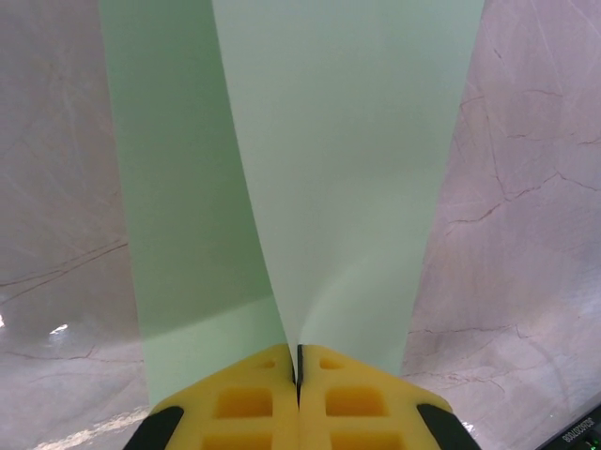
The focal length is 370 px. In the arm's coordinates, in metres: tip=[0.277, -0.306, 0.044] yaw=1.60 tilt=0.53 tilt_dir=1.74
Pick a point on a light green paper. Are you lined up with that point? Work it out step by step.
Light green paper: at (208, 313)
Where the gripper would land: (255, 314)
Error right in the image ~ -0.014 m
Error up in the image ~ 0.005 m
Image right, in the arm's axes = (cos(yaw), sin(yaw)) = (cos(1.60), sin(1.60)) = (-0.029, 1.000)
Image up, in the arm's axes = (-sin(yaw), cos(yaw)) = (-1.000, -0.029)
Move = error right * image right + error up * image up = -0.014 * (-0.029, 1.000) + 0.005 * (-1.000, -0.029) = (-0.005, -0.014) m
Goal = tip + move = (0.277, -0.306) + (-0.005, -0.014) = (0.272, -0.320) m
Length of the move = sqrt((-0.005)**2 + (-0.014)**2) = 0.015 m
Lined up (within 0.02 m)? 0.015 < 0.02, so yes
